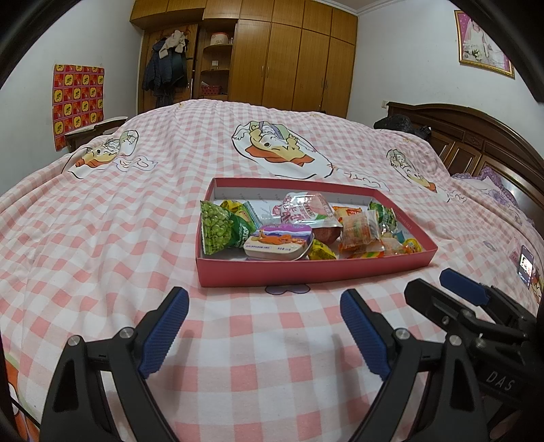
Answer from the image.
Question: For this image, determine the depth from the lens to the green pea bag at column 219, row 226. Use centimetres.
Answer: 19.6

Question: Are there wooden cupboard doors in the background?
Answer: Yes

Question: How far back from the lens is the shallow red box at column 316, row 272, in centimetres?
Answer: 16.9

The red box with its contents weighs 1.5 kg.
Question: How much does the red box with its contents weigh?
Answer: The red box with its contents weighs 1.5 kg.

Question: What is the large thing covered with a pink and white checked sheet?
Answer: It is a bed.

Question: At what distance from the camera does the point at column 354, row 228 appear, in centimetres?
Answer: 19.7

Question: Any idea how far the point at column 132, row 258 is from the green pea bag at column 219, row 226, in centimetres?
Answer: 9.0

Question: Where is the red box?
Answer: The red box is on the bed.

